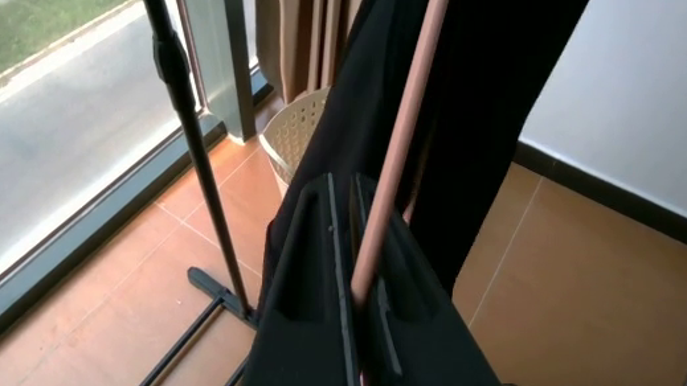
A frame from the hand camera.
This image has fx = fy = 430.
Q: the spot at pixel (220, 154) vs the spot at pixel (126, 266), which is further away
A: spot at pixel (220, 154)
Q: For this image, determine the depth of the spot at pixel (225, 302). I need it in metres.
A: 1.09
Q: what depth is the spot at pixel (244, 185) at
I need it in metres.
A: 1.38
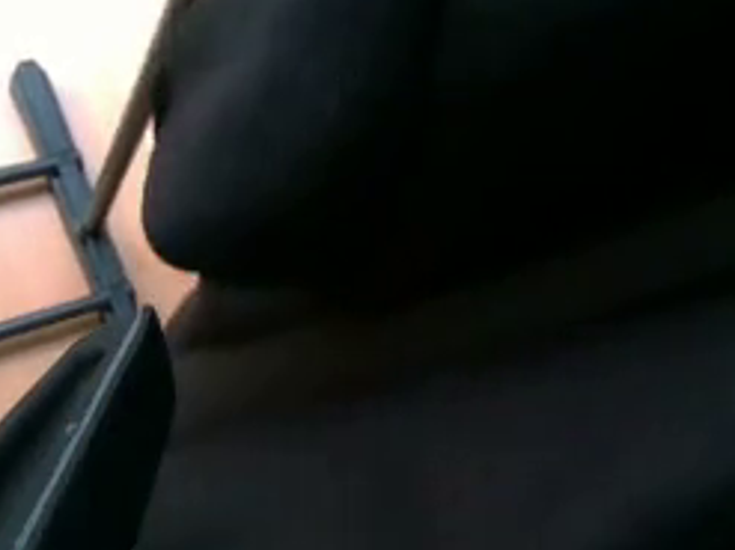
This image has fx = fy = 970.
Q: For this image, determine the depth of the spot at pixel (111, 221). I need it in metres.
A: 1.14
Q: what depth is the spot at pixel (58, 206) at
I need it in metres.
A: 1.14
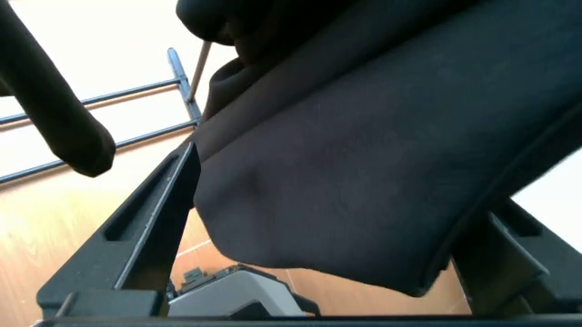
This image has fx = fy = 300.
Q: For this image, determine the depth of the spot at pixel (29, 290). I need it in metres.
A: 0.81
Q: what depth is the spot at pixel (35, 220) at
I need it in metres.
A: 0.84
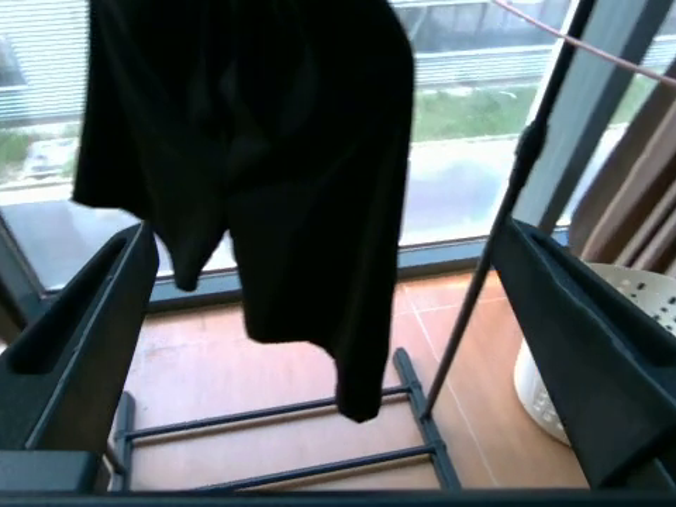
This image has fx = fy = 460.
Q: For this image, determine the depth of the spot at pixel (506, 86). I need it in metres.
A: 1.23
Q: what depth is the spot at pixel (428, 445) at
I need it in metres.
A: 1.13
